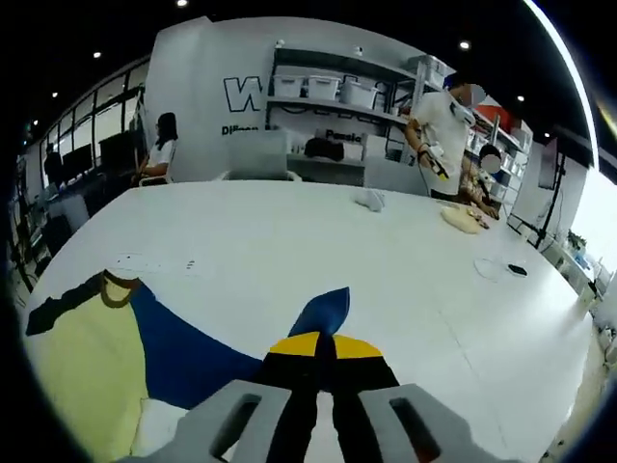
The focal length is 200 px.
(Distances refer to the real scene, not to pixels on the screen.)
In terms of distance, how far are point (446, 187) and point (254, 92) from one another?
2.206 metres

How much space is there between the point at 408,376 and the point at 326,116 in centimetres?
253.6

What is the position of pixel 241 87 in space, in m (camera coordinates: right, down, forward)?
(-0.932, -1.791, 1.711)

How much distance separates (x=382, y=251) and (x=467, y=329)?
0.284 meters

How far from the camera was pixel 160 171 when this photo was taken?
53.11 inches

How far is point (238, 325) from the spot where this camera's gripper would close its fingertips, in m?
0.216

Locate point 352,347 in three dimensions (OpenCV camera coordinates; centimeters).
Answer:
(1.5, 5.1, 8.9)

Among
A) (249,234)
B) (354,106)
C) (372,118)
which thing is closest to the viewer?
(249,234)

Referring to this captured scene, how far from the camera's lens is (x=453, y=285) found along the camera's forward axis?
41.1 centimetres

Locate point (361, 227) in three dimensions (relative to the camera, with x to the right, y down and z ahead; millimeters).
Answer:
(117, -44, 599)

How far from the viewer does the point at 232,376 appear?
7.94 inches

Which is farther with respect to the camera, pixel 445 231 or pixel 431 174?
pixel 431 174

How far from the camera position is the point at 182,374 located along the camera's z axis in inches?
7.03

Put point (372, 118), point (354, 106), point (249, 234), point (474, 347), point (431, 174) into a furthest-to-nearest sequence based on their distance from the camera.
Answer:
point (372, 118)
point (354, 106)
point (431, 174)
point (249, 234)
point (474, 347)

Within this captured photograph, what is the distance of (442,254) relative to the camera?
1.735ft

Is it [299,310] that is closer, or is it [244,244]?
[299,310]

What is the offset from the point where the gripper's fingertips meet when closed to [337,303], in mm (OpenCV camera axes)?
(0, -12, 12)

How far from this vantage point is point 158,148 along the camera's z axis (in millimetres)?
1297

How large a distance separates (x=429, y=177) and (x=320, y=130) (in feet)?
5.424

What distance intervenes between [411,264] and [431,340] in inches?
8.60

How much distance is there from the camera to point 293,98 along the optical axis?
145.9 cm

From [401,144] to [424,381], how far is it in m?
2.422

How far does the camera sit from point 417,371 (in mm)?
234

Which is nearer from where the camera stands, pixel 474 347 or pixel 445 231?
pixel 474 347

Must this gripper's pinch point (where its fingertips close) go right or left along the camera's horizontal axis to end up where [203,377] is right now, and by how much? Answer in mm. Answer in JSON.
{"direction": "left", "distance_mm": 165}

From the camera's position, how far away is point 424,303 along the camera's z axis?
36.0 cm

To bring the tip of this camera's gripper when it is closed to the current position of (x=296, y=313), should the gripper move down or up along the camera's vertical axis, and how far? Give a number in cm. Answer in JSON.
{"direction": "down", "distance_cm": 6.1}
